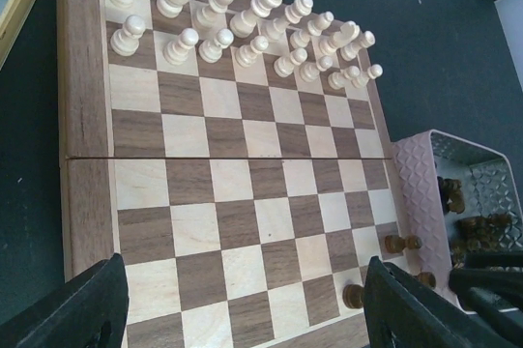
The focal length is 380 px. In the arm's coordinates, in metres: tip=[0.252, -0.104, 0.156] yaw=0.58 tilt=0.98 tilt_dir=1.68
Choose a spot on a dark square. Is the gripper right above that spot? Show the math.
Dark square: pixel (199, 271)
Spot straight below the gripper: (108, 291)
Offset right in the picture ≈ 0.051 m
Offset up in the picture ≈ 0.012 m
Picture right, in the arm's axes = (cos(yaw), sin(yaw)) = (cos(0.58), sin(0.58)) = (0.836, 0.548)
Picture up, in the arm's axes = (-sin(yaw), cos(yaw)) = (-0.548, 0.836)
Move = offset right * picture right + offset up * picture up = 0.051 * (0.836, 0.548) + 0.012 * (-0.548, 0.836) = (0.036, 0.038) m
Goal = tip + move = (0.252, -0.104) + (0.036, 0.038) = (0.288, -0.066) m
Length of the move = sqrt(0.036^2 + 0.038^2) = 0.052 m
Lined up (within 0.02 m)? 0.052 >= 0.02, so no
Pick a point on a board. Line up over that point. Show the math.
Board: pixel (240, 186)
Spot straight below the gripper: (108, 291)
Offset right in the picture ≈ 0.076 m
Offset up in the picture ≈ 0.069 m
Picture right, in the arm's axes = (cos(yaw), sin(yaw)) = (cos(0.58), sin(0.58)) = (0.836, 0.548)
Picture up, in the arm's axes = (-sin(yaw), cos(yaw)) = (-0.548, 0.836)
Move = offset right * picture right + offset up * picture up = 0.076 * (0.836, 0.548) + 0.069 * (-0.548, 0.836) = (0.026, 0.099) m
Goal = tip + move = (0.252, -0.104) + (0.026, 0.099) = (0.278, -0.005) m
Length of the move = sqrt(0.026^2 + 0.099^2) = 0.102 m
Lined up to begin with (within 0.02 m)? 0.102 >= 0.02, so no
